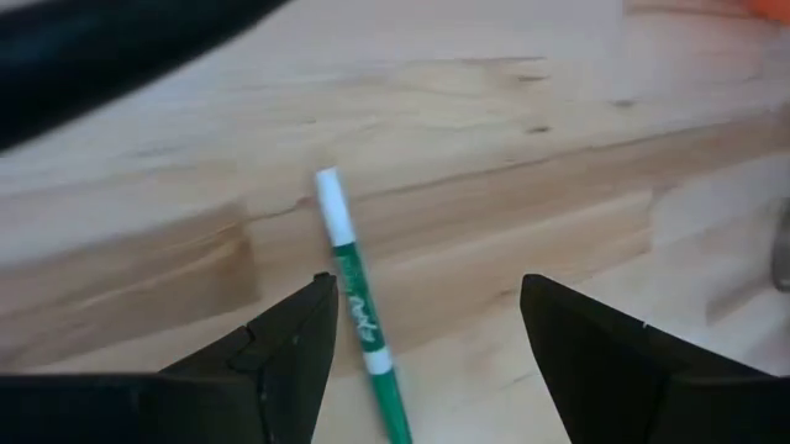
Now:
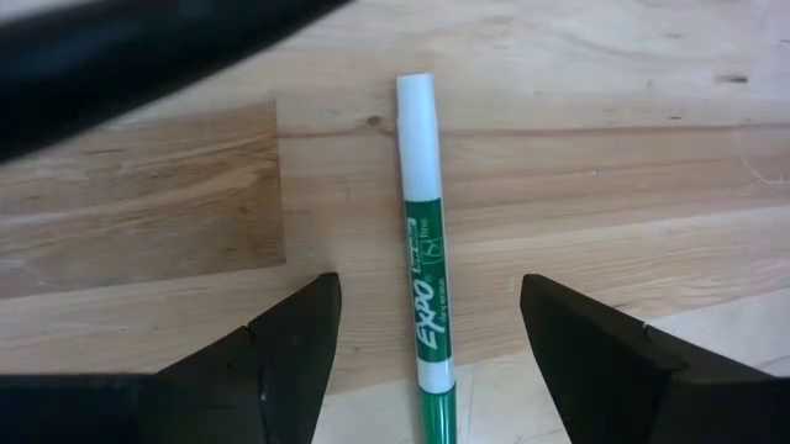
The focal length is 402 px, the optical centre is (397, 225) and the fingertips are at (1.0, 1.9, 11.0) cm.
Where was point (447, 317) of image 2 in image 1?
[376, 318]
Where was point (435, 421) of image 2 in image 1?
[381, 394]
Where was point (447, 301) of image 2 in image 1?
[374, 307]
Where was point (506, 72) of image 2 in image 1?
[382, 155]
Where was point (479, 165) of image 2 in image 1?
[376, 216]
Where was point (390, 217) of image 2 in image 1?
[324, 259]
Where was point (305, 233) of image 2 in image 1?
[270, 278]
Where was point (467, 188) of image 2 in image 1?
[370, 231]
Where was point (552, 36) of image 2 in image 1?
[409, 128]
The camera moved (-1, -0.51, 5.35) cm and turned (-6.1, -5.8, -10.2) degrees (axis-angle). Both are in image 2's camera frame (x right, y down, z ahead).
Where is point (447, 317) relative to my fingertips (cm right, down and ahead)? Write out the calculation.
Same point in image 1: (376, 318)
Lens distortion: small
Without the rotation = (376, 318) rotated by (6.1, 5.8, 10.2) degrees = (405, 272)
Disparity in y = 272 - 317 = -45 px
Pixels from centre = 272 - 225 = 47 px
Depth = (focal length × move down - pixels from centre × move ahead) / disparity = (402 × (-0.51) - 47 × 5.35) / (-45) = (-205.02 - 251.45) / (-45) = -456.47 / (-45) = 10.1 cm
Right of the camera = (x - centre x) × depth / focal length = (447 - 397) × 10.1 / 402 = 1.3 cm
Down from the camera = (y - centre y) × depth / focal length = (317 - 225) × 10.1 / 402 = 2.3 cm
From the fingertips = (right, down, depth) - fingertips = (1.3, 2.3, 10.1) - (1.0, 1.9, 11.0) = (0.3, 0.4, -0.9) cm
If I closed now, would that point be between the fingertips? yes
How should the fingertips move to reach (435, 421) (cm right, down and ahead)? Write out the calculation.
Same point in image 1: (381, 394)
Lens distortion: small
Without the rotation = (381, 394) rotated by (6.1, 5.8, 10.2) degrees = (397, 344)
Disparity in y = 344 - 421 = -77 px
Pixels from centre = 344 - 225 = 119 px
Depth = (focal length × move down - pixels from centre × move ahead) / disparity = (402 × (-0.51) - 119 × 5.35) / (-77) = (-205.02 - 636.65) / (-77) = -841.67 / (-77) = 10.9 cm
Right of the camera = (x - centre x) × depth / focal length = (435 - 397) × 10.9 / 402 = 1.0 cm
Down from the camera = (y - centre y) × depth / focal length = (421 - 225) × 10.9 / 402 = 5.3 cm
From the fingertips = (right, down, depth) - fingertips = (1.0, 5.3, 10.9) - (1.0, 1.9, 11.0) = (0.0, 3.4, -0.1) cm
If I closed now, would that point be between the fingertips? no
